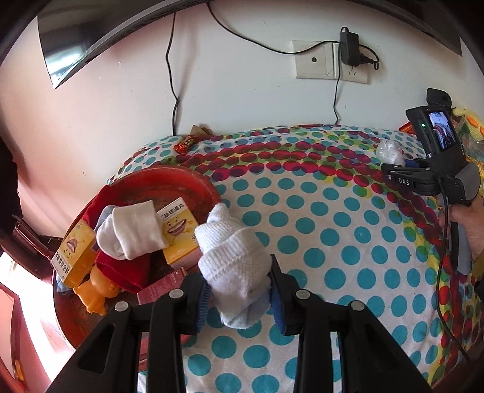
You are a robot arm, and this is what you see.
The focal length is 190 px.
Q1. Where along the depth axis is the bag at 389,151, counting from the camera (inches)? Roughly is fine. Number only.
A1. 9

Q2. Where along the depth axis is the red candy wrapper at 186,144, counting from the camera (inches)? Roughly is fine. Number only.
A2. 15

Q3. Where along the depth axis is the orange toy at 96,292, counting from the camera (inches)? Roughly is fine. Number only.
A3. 6

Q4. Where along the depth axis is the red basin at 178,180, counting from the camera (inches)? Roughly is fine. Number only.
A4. 12

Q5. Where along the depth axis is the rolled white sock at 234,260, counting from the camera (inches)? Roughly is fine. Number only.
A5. 4

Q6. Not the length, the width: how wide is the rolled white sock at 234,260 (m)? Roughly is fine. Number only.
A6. 0.04

